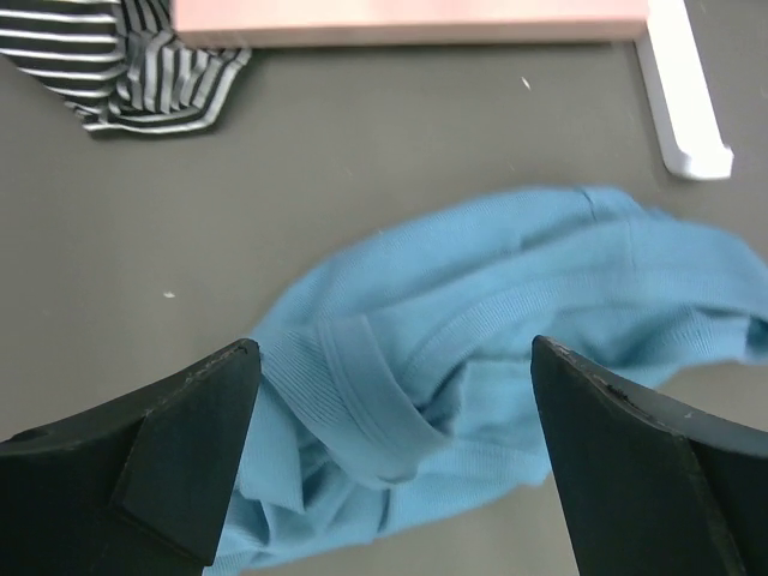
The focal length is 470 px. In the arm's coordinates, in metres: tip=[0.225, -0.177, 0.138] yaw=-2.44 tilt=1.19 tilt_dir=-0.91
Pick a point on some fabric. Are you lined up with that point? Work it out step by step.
Fabric: at (396, 420)
Spot straight below the gripper: (389, 358)
Error right in the picture ≈ 0.003 m
Error up in the picture ≈ -0.021 m
Picture right, in the arm's axes = (cos(yaw), sin(yaw)) = (cos(-2.44), sin(-2.44)) = (-0.764, -0.645)
Picture up, in the arm's axes = (-sin(yaw), cos(yaw)) = (0.645, -0.764)
Move = error right × picture right + error up × picture up = 0.003 × (-0.764, -0.645) + (-0.021) × (0.645, -0.764) = (-0.016, 0.014) m
Goal = tip + move = (0.225, -0.177) + (-0.016, 0.014) = (0.209, -0.163) m
Length of the move = √((-0.016)² + 0.014²) = 0.021 m
Lined up (within 0.02 m)? 0.021 ≥ 0.02, so no
